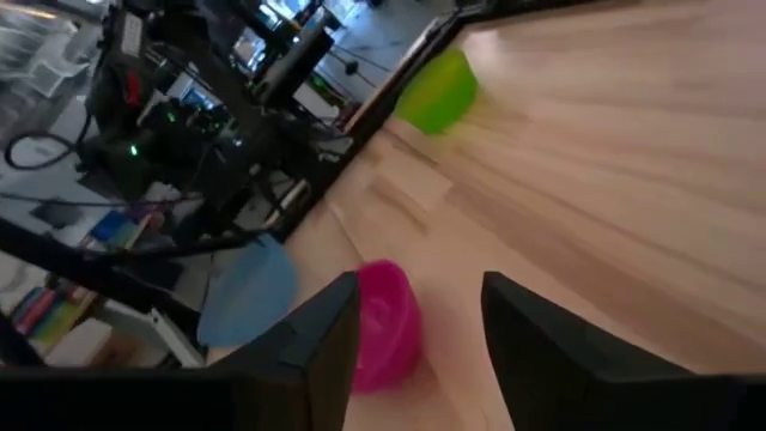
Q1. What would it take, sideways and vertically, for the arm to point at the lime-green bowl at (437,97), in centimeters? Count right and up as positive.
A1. [5.6, 2.4]

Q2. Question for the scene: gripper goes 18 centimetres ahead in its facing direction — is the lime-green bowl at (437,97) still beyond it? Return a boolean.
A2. true

